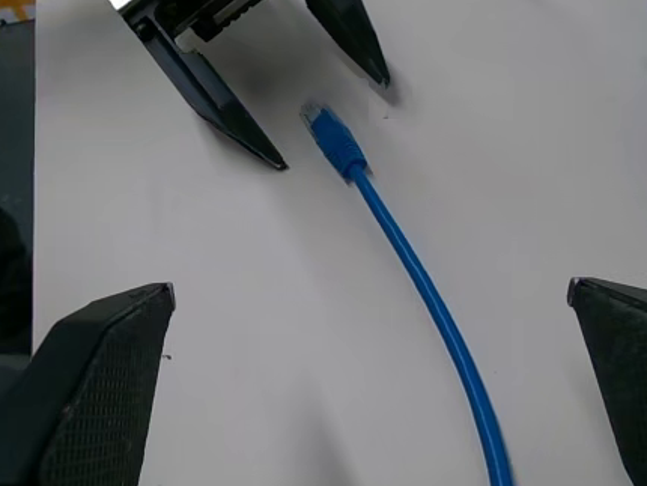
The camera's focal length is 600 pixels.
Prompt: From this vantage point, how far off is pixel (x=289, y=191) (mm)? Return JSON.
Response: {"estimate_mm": 215}

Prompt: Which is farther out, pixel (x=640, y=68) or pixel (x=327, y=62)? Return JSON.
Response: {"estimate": "pixel (x=327, y=62)"}

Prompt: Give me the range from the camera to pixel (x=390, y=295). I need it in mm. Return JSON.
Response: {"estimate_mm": 184}

